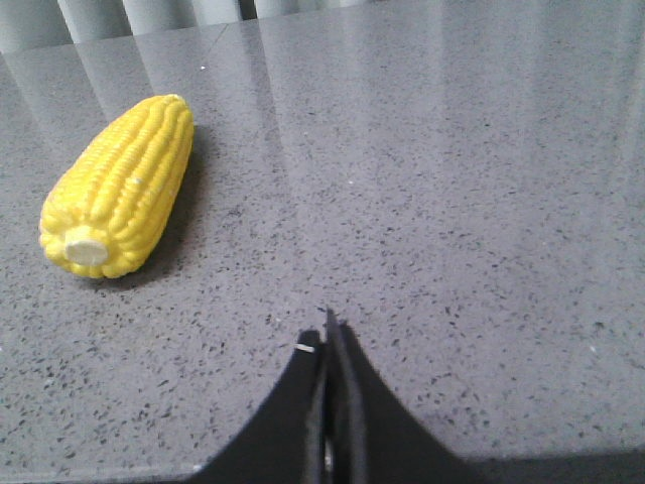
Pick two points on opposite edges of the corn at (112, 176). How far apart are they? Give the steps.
Physical size ≈ 5.1 cm
Endpoints: (80, 155), (169, 214)
Size in the image = √((169 - 80)² + (214 - 155)²) = 107 px
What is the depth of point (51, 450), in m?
0.162
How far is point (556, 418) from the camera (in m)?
0.148
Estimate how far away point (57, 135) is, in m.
0.404
